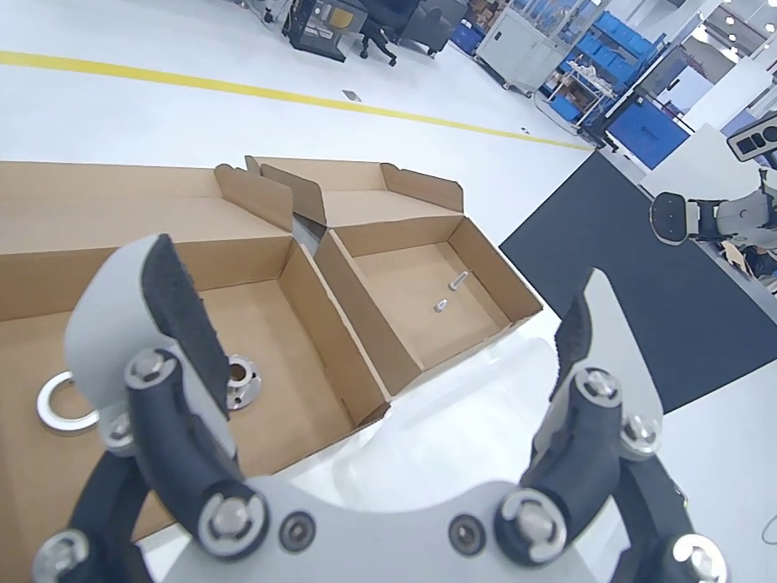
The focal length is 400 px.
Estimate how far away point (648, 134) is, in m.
5.452
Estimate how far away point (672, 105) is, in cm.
589.1
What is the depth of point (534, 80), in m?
5.878
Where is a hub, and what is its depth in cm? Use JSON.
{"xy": [241, 380], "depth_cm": 36.5}
